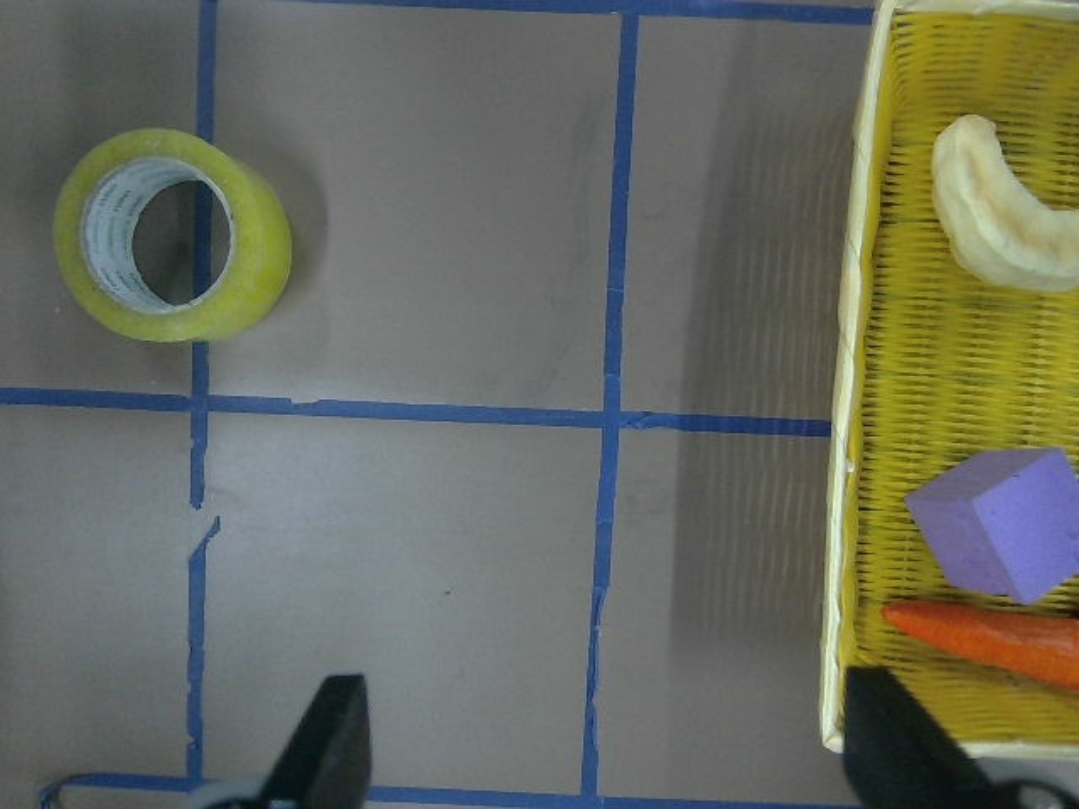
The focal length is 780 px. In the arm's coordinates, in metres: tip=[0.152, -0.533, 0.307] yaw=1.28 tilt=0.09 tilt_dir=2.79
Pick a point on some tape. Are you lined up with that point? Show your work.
Tape: pixel (132, 167)
Where the gripper would land: (566, 500)
Offset right in the image ≈ -0.222 m
Offset up in the image ≈ 0.187 m
Image right, in the arm's axes = (cos(yaw), sin(yaw)) = (cos(1.28), sin(1.28)) = (0.287, 0.958)
Image up, in the arm's axes = (-sin(yaw), cos(yaw)) = (-0.958, 0.287)
Move = offset right × image right + offset up × image up = -0.222 × (0.287, 0.958) + 0.187 × (-0.958, 0.287) = (-0.243, -0.159) m
Target = tip + move = (0.152, -0.533) + (-0.243, -0.159) = (-0.091, -0.692) m
Distance to move = √((-0.243)² + (-0.159)²) = 0.290 m
Lined up (within 0.02 m)? 0.290 ≥ 0.02, so no
